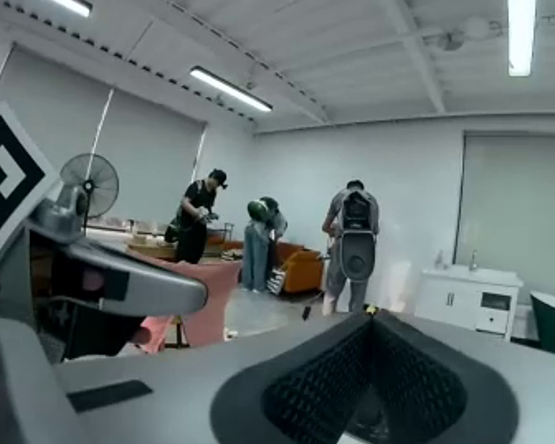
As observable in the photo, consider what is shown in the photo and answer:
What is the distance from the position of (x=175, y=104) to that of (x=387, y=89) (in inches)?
140.59

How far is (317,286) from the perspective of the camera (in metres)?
3.778

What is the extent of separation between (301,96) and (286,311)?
285.9cm

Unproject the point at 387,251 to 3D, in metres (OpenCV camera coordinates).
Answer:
(1.392, 0.418, 3.042)

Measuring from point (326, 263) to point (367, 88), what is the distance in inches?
101.52

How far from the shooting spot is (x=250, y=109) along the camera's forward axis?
15.119ft

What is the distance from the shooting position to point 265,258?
11.218 feet

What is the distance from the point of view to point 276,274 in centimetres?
347.7

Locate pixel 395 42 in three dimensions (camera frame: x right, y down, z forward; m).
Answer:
(0.968, -1.674, 1.768)

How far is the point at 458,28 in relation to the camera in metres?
1.088

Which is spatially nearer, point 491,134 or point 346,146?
point 491,134

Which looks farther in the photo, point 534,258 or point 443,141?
point 443,141

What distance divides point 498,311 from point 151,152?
17.421ft

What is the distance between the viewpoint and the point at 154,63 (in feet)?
11.181

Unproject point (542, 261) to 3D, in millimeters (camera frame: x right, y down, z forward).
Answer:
(2754, 556, 1695)

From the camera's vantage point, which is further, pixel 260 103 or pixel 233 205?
pixel 233 205

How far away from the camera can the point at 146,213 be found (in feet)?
14.640

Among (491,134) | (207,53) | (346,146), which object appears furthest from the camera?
(346,146)

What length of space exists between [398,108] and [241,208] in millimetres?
3627

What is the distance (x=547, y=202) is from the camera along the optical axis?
166.5 centimetres

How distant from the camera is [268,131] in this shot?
4.977 metres

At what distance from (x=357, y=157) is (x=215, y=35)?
96.58 inches

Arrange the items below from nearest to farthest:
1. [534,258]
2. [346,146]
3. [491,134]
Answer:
[534,258], [491,134], [346,146]
